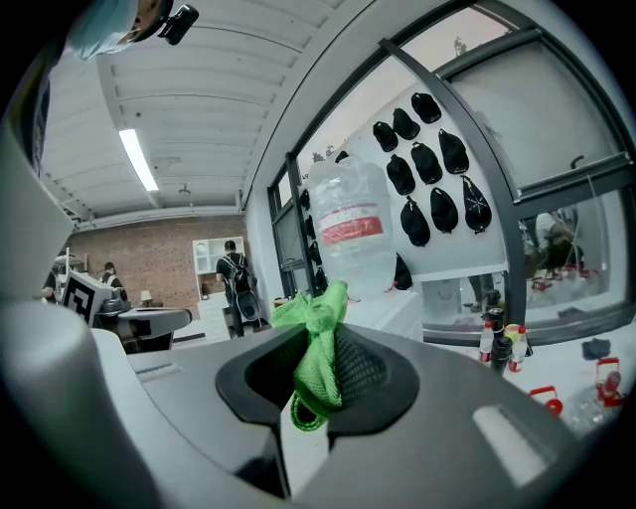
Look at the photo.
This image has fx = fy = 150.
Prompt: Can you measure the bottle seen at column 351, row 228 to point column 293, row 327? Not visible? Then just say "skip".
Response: 376 millimeters

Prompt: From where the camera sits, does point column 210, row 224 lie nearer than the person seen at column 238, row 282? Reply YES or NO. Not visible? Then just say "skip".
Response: NO

